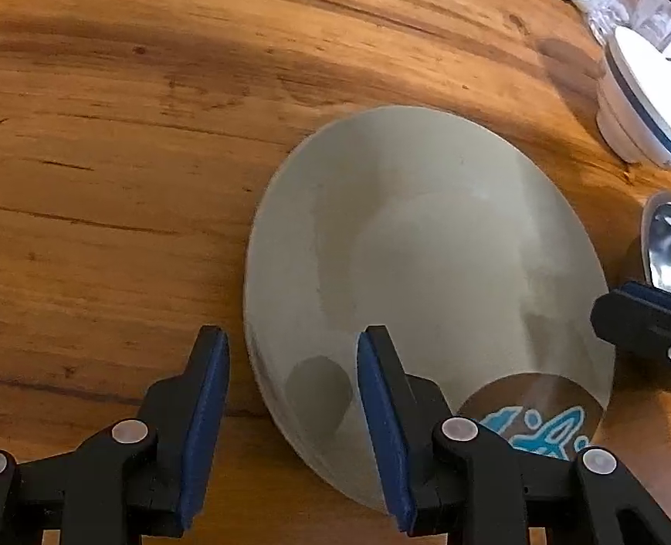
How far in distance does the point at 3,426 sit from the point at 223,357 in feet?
0.261

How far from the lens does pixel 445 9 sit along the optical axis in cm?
28.2

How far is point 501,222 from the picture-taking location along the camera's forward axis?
0.181 meters

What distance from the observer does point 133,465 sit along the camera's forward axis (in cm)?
7.1

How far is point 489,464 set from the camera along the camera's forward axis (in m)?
0.074

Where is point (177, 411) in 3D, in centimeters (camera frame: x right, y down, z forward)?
(-3.1, 2.8, 8.8)

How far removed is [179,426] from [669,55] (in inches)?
20.49

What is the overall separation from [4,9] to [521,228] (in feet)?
0.855

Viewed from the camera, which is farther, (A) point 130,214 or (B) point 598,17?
(B) point 598,17

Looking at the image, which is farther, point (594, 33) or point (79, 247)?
point (594, 33)

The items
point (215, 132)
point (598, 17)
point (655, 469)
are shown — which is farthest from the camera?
point (598, 17)

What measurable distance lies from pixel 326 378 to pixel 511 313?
0.266ft

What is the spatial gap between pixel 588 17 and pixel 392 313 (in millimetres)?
429

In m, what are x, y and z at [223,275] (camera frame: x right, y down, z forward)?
(-0.038, 0.001, 0.161)

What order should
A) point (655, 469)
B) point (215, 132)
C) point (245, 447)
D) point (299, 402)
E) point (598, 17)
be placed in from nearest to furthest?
1. point (299, 402)
2. point (245, 447)
3. point (215, 132)
4. point (655, 469)
5. point (598, 17)

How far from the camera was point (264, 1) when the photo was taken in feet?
0.726

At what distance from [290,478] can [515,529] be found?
98 mm

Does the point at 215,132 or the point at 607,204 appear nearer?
the point at 215,132

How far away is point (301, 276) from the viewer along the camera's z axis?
0.439ft

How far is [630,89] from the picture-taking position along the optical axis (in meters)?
0.236

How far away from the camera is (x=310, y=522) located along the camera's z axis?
14.1 cm

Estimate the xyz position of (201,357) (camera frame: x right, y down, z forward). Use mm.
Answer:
(-31, 20, 106)

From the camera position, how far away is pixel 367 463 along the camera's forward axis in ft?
0.401
